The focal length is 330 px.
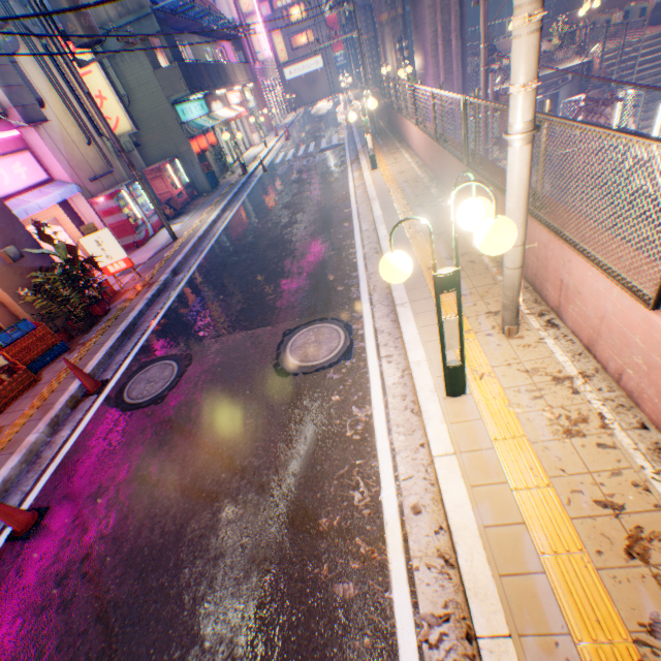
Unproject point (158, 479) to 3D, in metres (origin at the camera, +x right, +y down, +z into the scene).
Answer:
(-2.30, 1.99, 4.41)

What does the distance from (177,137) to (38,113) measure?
278 inches

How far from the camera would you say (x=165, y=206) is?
15.2m

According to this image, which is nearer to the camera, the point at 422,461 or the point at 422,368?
the point at 422,461

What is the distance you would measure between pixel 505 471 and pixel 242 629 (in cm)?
275

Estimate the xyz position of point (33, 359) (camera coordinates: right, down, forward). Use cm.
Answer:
(-649, 64, 723)

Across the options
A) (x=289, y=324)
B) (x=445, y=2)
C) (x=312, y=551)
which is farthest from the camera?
(x=445, y=2)

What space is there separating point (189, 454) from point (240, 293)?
4.30m

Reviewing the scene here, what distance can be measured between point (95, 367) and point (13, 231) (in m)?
4.02

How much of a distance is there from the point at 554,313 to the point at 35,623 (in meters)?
6.90

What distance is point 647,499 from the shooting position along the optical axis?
104 inches

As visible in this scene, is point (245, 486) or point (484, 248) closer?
point (484, 248)

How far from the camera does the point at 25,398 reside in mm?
6648

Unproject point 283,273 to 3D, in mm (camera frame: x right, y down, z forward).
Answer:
(-1166, -1423, 8203)

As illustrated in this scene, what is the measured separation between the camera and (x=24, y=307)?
297 inches

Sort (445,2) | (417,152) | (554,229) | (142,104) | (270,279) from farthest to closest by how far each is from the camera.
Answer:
(142,104), (445,2), (417,152), (270,279), (554,229)

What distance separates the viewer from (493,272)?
215 inches

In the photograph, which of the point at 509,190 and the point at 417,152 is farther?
the point at 417,152

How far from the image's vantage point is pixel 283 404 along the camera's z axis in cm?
482

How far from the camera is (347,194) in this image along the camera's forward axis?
11.6m

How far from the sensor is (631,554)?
7.93 feet

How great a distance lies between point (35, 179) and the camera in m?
10.8

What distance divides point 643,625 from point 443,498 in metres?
1.39
